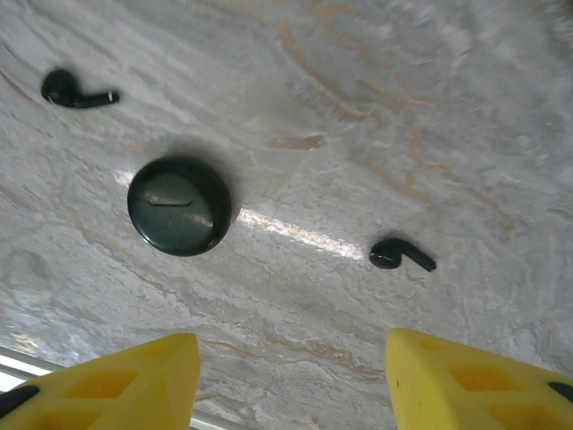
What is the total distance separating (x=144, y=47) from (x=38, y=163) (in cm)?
8.7

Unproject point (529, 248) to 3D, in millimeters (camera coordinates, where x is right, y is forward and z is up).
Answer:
(114, 164, -16)

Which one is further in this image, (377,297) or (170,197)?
(377,297)

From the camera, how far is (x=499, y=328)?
18.3 centimetres

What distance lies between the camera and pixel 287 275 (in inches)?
7.34

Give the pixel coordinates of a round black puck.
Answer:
(180,206)

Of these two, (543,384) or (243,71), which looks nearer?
(543,384)

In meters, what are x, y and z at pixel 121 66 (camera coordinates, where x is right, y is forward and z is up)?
(-0.074, 0.155, 0.067)

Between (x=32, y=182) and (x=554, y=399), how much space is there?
0.226 metres

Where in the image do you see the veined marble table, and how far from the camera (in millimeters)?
(358, 107), 149 millimeters

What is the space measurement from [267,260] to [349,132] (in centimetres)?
7.8

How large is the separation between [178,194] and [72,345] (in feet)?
0.502

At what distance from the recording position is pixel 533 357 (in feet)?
0.614

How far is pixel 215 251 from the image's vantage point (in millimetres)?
187

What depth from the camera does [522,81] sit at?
0.451 feet

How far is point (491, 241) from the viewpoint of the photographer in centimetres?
16.5

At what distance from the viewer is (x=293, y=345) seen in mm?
205

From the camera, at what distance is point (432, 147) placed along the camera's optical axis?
152 millimetres

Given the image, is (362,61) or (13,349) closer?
(362,61)
